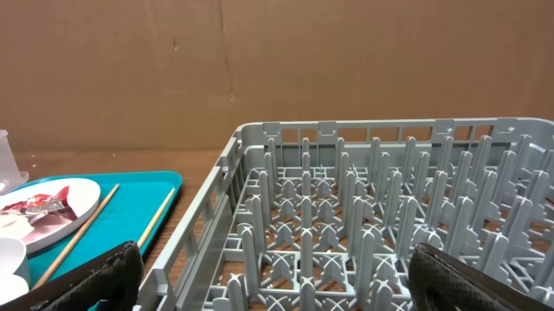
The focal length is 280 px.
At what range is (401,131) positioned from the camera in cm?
46.2

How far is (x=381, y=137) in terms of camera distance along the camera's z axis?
0.489m

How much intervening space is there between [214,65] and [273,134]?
0.207 m

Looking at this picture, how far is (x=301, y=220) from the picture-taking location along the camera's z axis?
1.179ft

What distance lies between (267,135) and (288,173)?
3.06 inches

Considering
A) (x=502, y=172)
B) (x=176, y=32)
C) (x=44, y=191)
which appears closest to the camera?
(x=502, y=172)

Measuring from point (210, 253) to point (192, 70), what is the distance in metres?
0.413

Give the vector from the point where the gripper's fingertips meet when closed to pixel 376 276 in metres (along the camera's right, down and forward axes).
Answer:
(0.105, 0.090, 0.191)

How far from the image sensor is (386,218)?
1.164 ft

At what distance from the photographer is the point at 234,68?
573mm

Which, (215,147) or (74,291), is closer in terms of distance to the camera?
(74,291)

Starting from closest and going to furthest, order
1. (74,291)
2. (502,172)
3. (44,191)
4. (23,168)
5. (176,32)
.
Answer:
(74,291) → (502,172) → (44,191) → (176,32) → (23,168)

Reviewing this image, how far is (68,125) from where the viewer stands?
2.182ft

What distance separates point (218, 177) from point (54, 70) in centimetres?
53.5

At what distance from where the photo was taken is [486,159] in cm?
43.4

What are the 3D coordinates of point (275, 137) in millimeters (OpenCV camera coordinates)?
(2, -29, 492)

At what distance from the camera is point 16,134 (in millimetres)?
688

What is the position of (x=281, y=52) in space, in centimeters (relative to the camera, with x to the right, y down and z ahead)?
(1.4, -20.1, 55.3)

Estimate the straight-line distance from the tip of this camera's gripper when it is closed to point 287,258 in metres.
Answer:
0.245

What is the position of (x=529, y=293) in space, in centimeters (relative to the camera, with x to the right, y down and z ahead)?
(22.5, 12.3, 24.7)

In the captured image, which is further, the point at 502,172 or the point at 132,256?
the point at 502,172

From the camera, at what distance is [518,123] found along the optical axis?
0.441m

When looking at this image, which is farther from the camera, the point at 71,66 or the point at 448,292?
the point at 71,66

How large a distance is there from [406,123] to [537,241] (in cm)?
21.9

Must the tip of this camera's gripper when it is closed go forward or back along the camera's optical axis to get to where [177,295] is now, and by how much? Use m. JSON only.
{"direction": "forward", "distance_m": 0.131}

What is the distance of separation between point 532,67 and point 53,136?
3.432 feet

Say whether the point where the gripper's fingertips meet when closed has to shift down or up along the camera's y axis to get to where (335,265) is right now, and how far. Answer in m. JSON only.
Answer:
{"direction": "down", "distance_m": 0.080}
